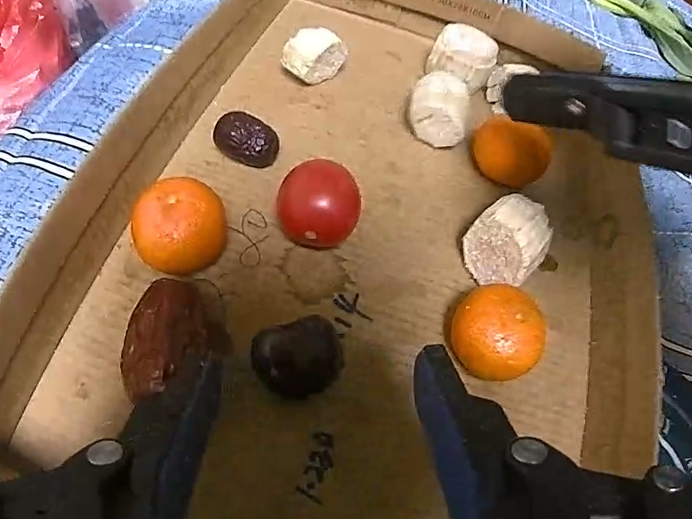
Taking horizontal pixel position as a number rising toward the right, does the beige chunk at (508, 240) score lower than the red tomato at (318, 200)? No.
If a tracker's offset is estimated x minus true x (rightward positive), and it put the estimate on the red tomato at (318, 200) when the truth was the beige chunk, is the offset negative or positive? Negative.
